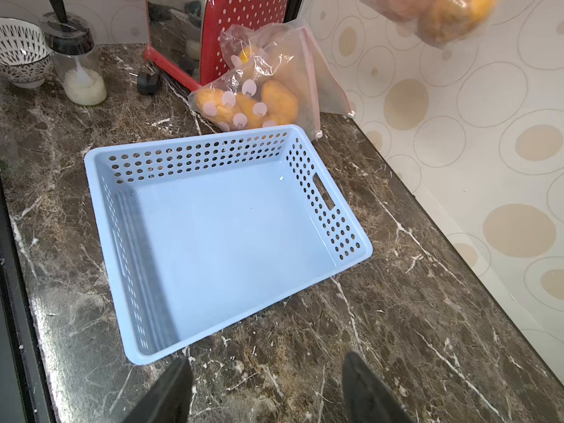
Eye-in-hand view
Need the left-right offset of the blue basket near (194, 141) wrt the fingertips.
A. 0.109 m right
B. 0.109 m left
B.
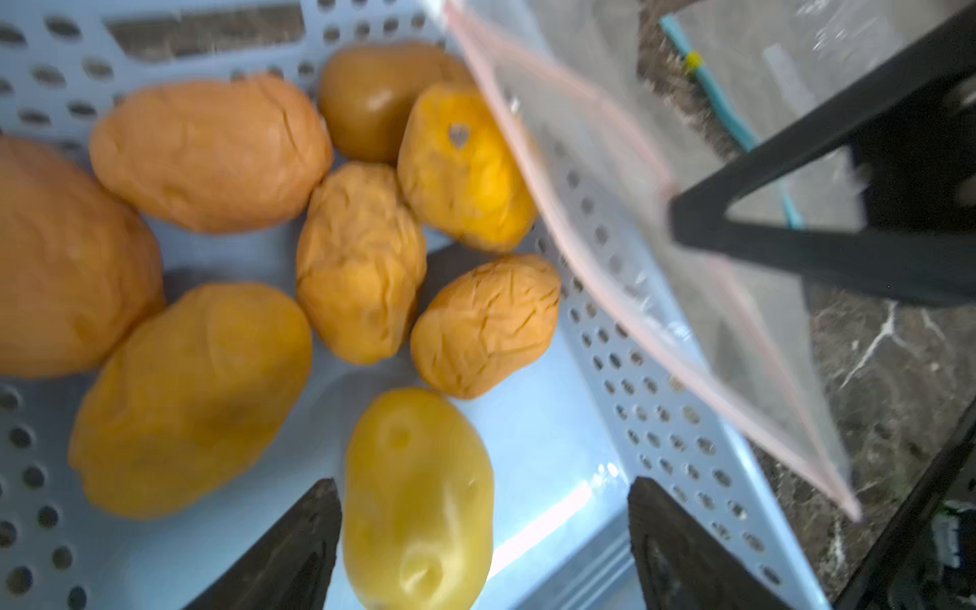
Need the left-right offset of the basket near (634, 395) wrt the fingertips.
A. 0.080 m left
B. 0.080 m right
B.
